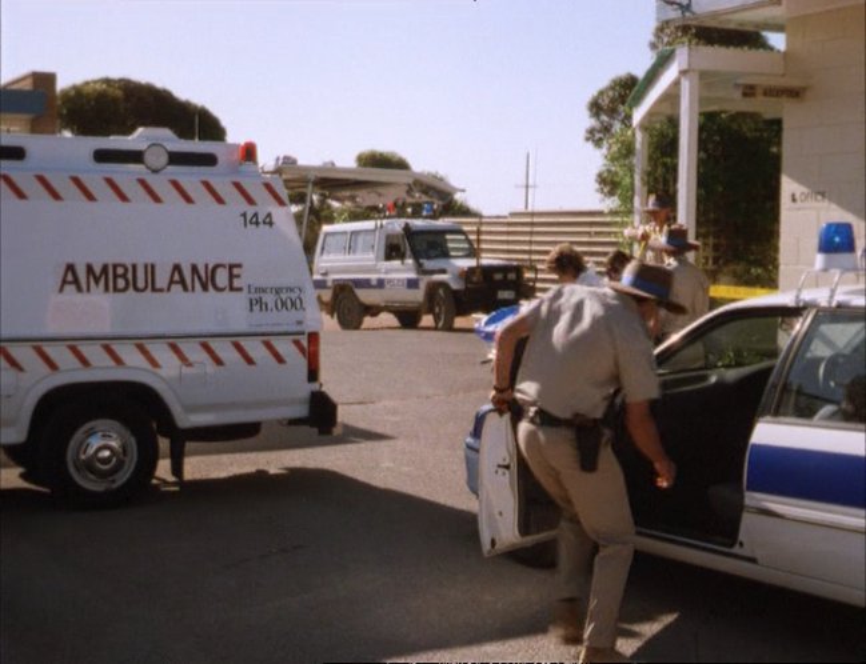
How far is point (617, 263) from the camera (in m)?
8.281
